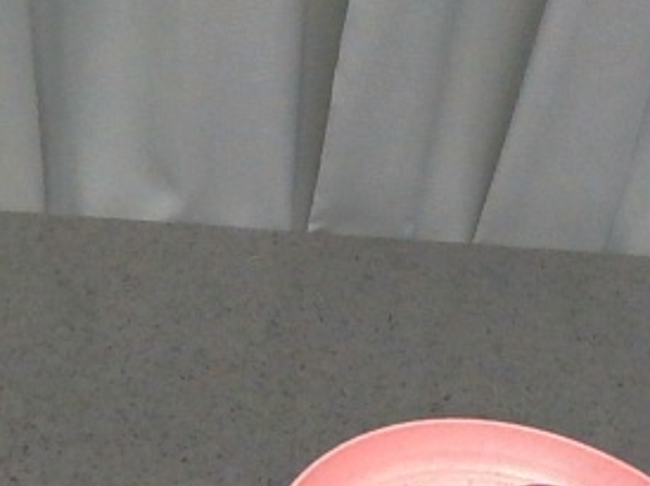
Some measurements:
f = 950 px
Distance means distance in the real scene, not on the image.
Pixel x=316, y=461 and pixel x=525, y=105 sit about 0.329m from each other.
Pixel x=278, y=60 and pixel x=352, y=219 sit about 0.137m from each other.
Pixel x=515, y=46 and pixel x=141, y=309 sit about 0.314m from each other.
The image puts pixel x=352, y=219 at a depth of 0.727m.
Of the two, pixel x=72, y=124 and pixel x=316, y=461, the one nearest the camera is pixel x=316, y=461.
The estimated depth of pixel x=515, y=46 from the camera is 0.677m.
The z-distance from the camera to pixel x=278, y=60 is 0.659m.
